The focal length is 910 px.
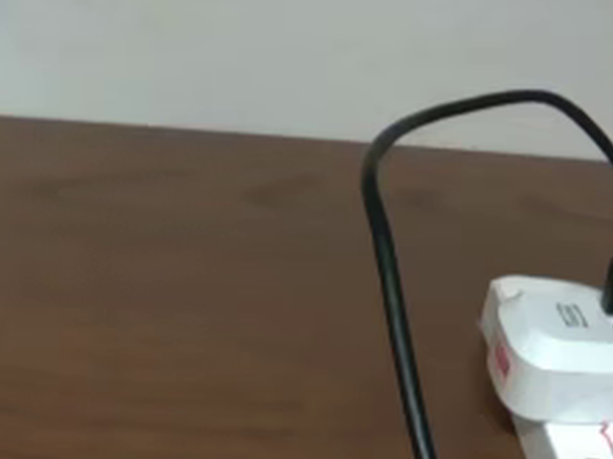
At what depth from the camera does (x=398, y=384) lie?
0.384 meters

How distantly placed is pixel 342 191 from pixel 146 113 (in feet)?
0.500

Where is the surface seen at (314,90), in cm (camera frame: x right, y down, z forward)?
(0.4, -8.9, 59.6)

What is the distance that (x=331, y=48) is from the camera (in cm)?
58.4

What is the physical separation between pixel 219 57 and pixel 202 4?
0.035 m

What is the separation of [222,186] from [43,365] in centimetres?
19.1

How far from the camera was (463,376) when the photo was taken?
39.3 centimetres

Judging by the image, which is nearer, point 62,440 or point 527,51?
point 62,440

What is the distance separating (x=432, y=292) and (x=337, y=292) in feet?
0.154

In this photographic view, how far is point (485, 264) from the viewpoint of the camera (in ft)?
1.572

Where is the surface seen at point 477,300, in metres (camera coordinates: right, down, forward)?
(0.081, 0.035, 0.446)

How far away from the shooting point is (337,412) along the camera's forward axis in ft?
1.197

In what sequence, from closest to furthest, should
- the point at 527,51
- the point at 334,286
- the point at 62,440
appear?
the point at 62,440, the point at 334,286, the point at 527,51

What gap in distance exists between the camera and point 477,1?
22.46 inches

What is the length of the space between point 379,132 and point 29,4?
24.0 cm

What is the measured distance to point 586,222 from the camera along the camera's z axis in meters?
0.528

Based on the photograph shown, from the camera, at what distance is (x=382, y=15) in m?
0.575

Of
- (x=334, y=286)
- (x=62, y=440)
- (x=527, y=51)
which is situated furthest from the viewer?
(x=527, y=51)

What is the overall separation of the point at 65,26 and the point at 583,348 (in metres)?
0.387

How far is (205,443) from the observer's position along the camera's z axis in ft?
1.118

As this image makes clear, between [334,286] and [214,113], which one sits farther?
[214,113]

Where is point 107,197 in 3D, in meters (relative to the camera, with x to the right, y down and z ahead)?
(-0.113, -0.018, 0.508)
